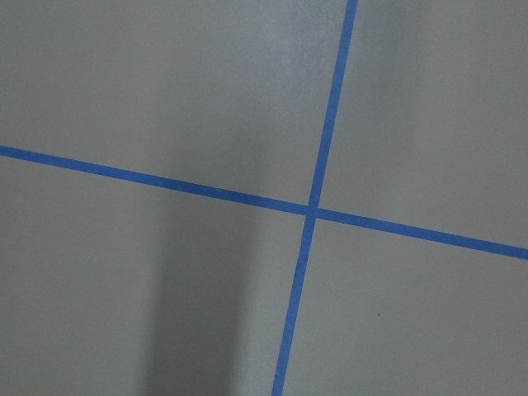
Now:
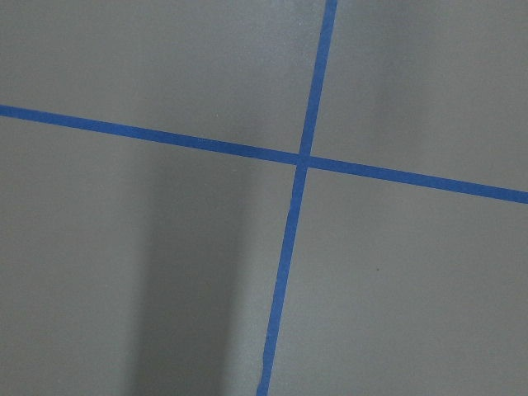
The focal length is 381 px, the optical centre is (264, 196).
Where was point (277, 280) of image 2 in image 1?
[286, 322]
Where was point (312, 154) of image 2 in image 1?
[320, 206]
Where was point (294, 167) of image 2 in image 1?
[303, 217]
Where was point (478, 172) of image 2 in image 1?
[471, 226]
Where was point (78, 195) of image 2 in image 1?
[104, 237]
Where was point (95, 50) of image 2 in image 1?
[125, 106]
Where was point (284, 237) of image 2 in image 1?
[293, 282]
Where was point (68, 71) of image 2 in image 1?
[100, 124]
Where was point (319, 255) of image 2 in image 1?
[325, 299]
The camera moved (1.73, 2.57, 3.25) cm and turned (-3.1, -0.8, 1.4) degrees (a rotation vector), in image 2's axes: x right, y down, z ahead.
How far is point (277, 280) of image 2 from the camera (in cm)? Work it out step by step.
Match in image 1: (286, 322)
Lens distortion: small
With the camera's turn undone = (286, 322) rotated by (3.1, 0.8, -1.4) degrees = (294, 299)
Shift in y = 299 - 280 = 19 px
Pixels from centre = 299 - 196 = 103 px
Depth = (focal length * move down - pixels from centre * move ahead) / shift = (381 * 2.57 - 103 * 3.25) / 19 = (979.17 - 334.75) / 19 = 644.42 / 19 = 33.9 cm
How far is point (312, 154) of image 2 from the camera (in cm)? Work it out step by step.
Match in image 1: (320, 206)
Lens distortion: small
With the camera's turn undone = (320, 206) rotated by (3.1, 0.8, -1.4) degrees = (325, 184)
Shift in y = 184 - 154 = 30 px
Pixels from centre = 184 - 196 = -12 px
Depth = (focal length * move down - pixels from centre * move ahead) / shift = (381 * 2.57 - (-12) * 3.25) / 30 = (979.17 - (-39)) / 30 = 1018.17 / 30 = 33.9 cm
